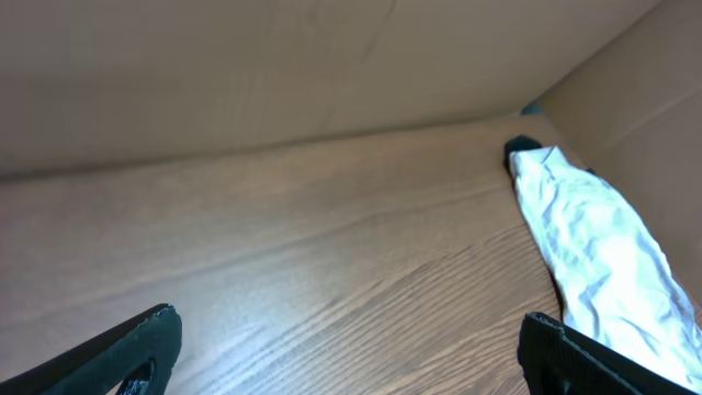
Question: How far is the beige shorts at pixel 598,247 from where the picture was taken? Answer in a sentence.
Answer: The depth of the beige shorts at pixel 598,247 is 0.648 meters.

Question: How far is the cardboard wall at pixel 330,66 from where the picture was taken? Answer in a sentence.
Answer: The depth of the cardboard wall at pixel 330,66 is 0.453 meters.

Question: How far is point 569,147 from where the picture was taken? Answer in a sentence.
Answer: The depth of point 569,147 is 0.933 meters.

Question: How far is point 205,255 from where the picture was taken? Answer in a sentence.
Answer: The depth of point 205,255 is 0.442 meters.

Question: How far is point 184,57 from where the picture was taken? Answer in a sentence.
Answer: The depth of point 184,57 is 0.351 meters.

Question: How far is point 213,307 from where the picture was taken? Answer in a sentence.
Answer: The depth of point 213,307 is 0.414 meters.

